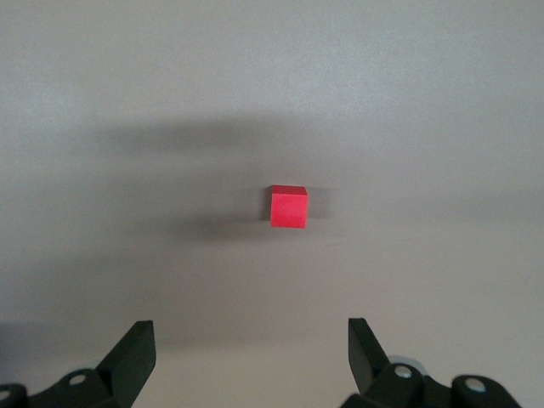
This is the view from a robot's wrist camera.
Vertical end effector aim correction toward the red cube (wrist cam) ... up
side shift to align with the red cube (centimetres) ... right 2.8
lens-to-red cube distance (centimetres) ... 32.4
